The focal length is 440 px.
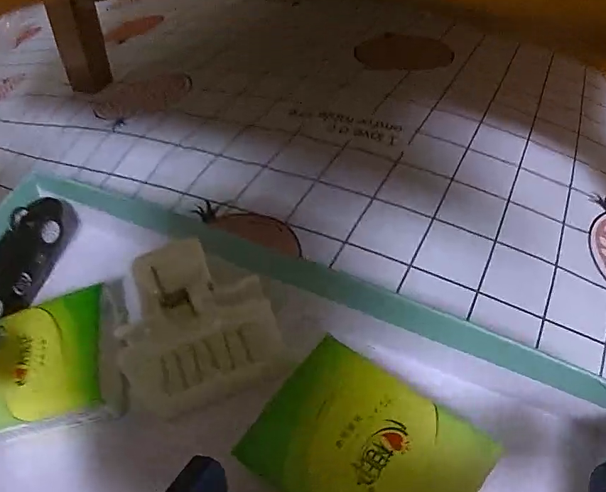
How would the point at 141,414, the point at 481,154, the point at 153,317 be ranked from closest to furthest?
the point at 153,317
the point at 141,414
the point at 481,154

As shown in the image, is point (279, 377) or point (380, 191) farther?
point (380, 191)

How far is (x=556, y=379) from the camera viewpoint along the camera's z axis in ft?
0.368

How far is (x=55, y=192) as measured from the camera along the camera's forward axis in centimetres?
19.9

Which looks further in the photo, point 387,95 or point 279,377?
point 387,95

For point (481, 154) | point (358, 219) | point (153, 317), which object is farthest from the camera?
point (481, 154)

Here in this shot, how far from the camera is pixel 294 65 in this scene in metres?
0.289

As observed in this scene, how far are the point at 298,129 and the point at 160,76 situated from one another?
144mm

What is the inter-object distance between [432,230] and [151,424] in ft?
0.449

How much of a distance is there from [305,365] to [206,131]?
0.553 feet

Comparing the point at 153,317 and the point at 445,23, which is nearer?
the point at 153,317

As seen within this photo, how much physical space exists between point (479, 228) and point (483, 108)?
0.337ft

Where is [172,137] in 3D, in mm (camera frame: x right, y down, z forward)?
(-79, -65, 246)

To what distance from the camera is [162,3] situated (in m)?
0.443

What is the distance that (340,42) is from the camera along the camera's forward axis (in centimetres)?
30.8

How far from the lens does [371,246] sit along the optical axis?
0.592ft

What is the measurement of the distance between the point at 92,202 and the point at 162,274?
0.301 ft

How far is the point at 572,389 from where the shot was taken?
0.364 ft

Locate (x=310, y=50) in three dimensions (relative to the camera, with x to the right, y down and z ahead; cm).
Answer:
(-0.2, -14.6, 30.4)

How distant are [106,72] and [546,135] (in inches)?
12.54

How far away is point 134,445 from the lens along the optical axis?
13.5 cm

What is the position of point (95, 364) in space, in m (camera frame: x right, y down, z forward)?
(-0.072, 0.035, 0.132)

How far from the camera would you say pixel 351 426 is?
0.109 meters
